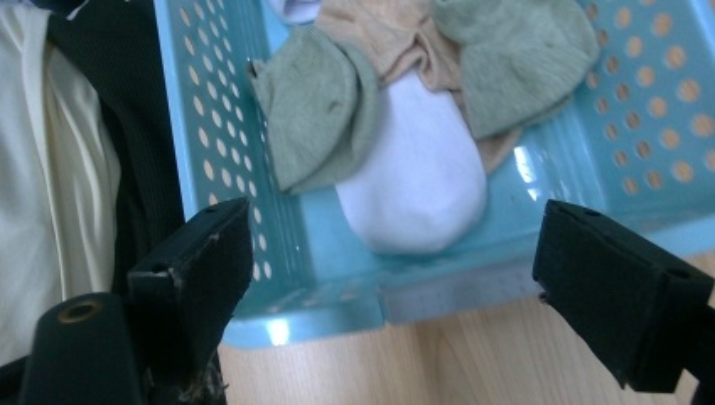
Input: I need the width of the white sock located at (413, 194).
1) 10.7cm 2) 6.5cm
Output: 2) 6.5cm
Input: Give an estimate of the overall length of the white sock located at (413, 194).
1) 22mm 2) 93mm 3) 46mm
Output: 2) 93mm
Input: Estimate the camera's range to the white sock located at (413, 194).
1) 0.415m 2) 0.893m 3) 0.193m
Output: 3) 0.193m
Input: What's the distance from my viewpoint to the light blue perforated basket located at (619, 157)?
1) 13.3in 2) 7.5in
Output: 2) 7.5in
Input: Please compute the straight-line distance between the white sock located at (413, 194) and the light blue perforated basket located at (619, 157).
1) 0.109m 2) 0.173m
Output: 1) 0.109m
